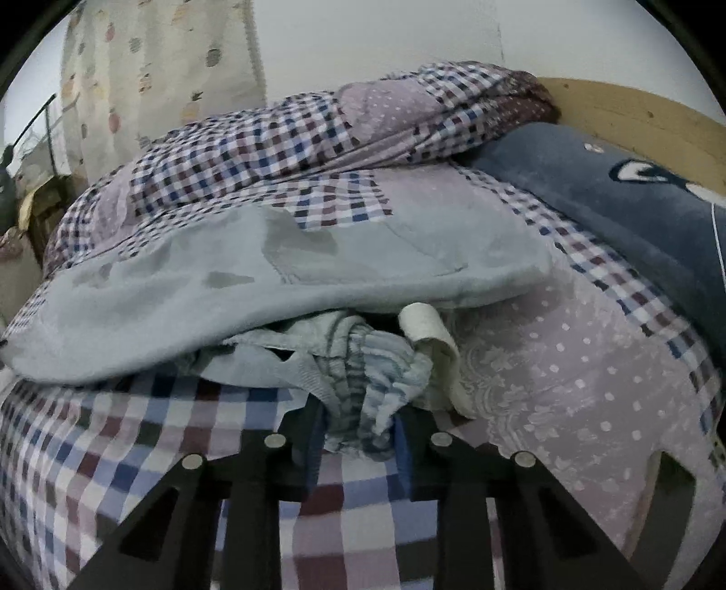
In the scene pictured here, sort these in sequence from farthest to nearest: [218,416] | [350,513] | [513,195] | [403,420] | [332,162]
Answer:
[332,162] > [513,195] > [218,416] > [350,513] > [403,420]

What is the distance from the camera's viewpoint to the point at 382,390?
0.360 ft

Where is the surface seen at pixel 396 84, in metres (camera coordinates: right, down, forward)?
(0.112, -0.638, 0.581)

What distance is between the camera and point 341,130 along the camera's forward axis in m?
0.597

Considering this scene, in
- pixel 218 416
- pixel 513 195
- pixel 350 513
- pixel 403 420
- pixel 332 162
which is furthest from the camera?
pixel 332 162

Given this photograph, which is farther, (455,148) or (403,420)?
(455,148)

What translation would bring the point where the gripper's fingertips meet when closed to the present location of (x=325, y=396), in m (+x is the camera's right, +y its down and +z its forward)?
(-0.014, -0.003, -0.020)

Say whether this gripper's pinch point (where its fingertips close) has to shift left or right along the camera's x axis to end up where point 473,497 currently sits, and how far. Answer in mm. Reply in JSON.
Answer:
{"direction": "right", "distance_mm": 29}

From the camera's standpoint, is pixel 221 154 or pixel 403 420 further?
pixel 221 154

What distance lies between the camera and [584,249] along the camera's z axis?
318mm

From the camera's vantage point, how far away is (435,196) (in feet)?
1.595

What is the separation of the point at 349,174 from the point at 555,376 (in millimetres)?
636

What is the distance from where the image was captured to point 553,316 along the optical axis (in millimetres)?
224

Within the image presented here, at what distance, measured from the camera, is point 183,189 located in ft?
2.015

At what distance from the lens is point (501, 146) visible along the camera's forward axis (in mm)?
615

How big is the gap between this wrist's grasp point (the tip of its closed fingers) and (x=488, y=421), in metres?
0.098

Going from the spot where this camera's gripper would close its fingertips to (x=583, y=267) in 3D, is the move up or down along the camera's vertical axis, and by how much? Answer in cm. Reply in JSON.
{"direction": "up", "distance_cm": 9.8}

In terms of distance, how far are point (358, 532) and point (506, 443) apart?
0.103 m

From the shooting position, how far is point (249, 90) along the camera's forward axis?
32.32 inches

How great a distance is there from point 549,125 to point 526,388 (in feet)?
2.680

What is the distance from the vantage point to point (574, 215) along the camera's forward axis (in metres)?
0.375

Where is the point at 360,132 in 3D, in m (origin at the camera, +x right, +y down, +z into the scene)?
(0.009, -0.454, 0.601)

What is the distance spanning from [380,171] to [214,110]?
2.810ft

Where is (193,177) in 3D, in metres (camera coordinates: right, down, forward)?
(-0.447, -0.370, 0.605)

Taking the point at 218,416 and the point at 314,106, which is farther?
the point at 314,106

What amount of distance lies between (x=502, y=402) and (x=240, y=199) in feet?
2.129

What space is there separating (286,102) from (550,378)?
3.057 ft
